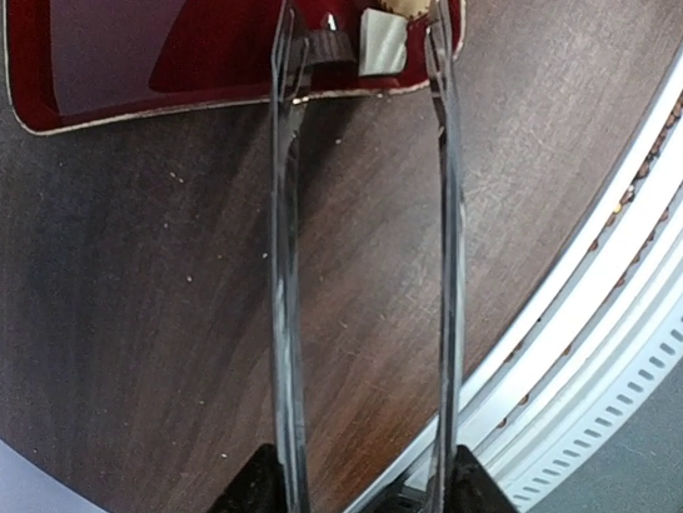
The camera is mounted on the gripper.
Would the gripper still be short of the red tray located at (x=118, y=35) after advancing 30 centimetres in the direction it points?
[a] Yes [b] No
b
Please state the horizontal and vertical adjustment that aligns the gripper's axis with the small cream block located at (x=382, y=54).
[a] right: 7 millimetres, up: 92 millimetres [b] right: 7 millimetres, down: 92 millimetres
a
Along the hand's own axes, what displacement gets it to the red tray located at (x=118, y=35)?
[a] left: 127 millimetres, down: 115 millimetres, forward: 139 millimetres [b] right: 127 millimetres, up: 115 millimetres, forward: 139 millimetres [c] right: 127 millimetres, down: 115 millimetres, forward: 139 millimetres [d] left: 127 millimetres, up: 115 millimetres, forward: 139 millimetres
d
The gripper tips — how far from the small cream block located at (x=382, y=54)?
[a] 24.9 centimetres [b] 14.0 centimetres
b
